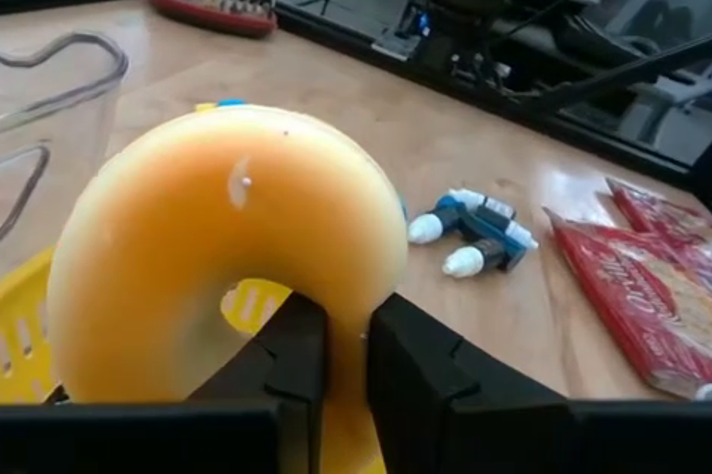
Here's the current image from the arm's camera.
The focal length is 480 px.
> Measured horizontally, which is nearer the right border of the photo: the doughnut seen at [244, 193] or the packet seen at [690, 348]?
the packet
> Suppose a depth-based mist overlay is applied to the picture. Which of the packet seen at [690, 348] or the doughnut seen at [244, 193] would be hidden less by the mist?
the doughnut
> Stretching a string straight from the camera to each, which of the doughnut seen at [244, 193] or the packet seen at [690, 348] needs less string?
the doughnut
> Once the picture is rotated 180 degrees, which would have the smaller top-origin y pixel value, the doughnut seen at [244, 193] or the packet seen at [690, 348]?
the packet
